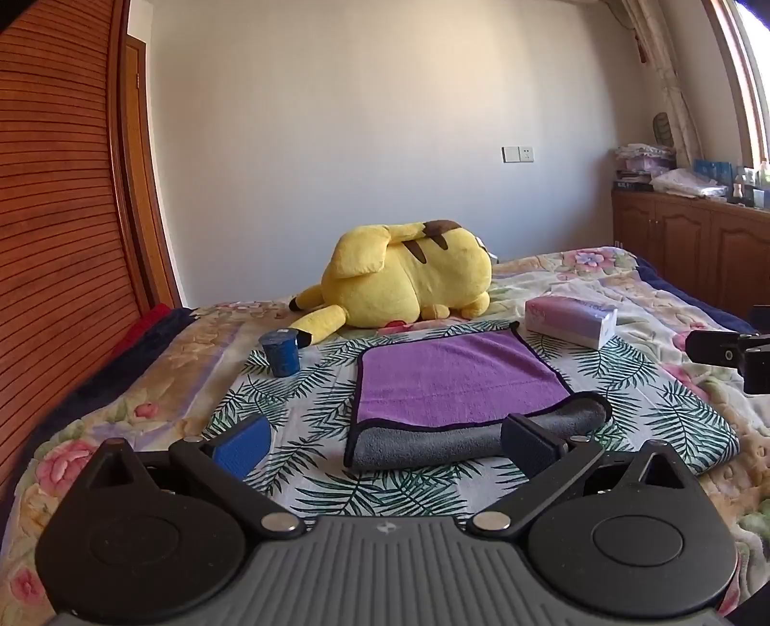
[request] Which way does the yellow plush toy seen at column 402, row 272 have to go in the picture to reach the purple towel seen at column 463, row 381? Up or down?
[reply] down
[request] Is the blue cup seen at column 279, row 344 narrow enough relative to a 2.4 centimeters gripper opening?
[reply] no
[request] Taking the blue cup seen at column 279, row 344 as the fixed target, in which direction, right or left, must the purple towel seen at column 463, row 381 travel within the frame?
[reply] left
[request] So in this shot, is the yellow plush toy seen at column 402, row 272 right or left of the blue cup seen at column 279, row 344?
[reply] right
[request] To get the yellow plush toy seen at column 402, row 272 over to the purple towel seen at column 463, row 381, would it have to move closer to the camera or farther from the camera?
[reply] closer
